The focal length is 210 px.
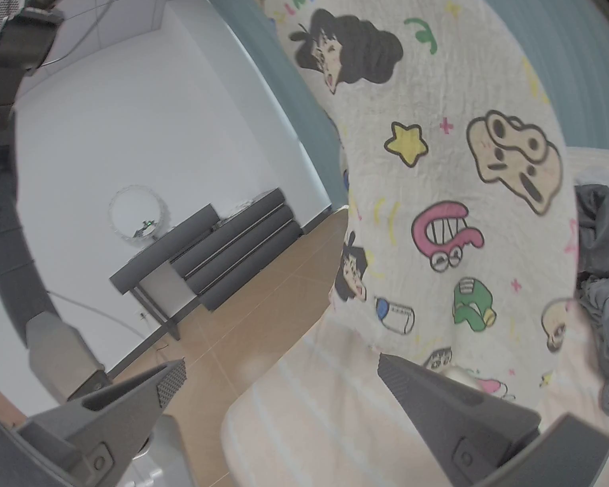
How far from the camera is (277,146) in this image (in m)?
1.865

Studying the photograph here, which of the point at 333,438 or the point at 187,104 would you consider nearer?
the point at 333,438

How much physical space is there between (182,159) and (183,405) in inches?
77.31

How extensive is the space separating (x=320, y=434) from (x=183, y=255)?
1.541m

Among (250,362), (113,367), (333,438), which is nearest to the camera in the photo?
(333,438)

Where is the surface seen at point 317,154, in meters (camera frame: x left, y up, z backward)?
(-0.141, 0.883, -1.993)

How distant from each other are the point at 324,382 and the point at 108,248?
1.966 metres

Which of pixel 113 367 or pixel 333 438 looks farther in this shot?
pixel 113 367

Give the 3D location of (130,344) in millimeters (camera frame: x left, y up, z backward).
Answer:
(1631, -951, -1381)

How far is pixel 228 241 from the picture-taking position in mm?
1649

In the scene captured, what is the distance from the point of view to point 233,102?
1571 mm

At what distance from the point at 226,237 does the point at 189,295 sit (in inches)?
28.33

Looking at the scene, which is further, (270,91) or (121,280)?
(270,91)

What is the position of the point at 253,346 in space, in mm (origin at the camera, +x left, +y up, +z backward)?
(280, -583, -1060)

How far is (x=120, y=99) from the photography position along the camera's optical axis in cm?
123.2

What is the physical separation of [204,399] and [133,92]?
8.534 ft

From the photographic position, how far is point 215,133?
1.820 meters

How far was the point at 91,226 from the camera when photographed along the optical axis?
1180mm

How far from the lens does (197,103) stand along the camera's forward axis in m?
1.677

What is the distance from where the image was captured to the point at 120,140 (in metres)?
1.291

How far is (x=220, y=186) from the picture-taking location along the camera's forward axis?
74.74 inches

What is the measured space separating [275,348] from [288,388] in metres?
0.730

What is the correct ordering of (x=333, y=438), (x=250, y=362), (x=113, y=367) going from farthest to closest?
(x=113, y=367) → (x=250, y=362) → (x=333, y=438)
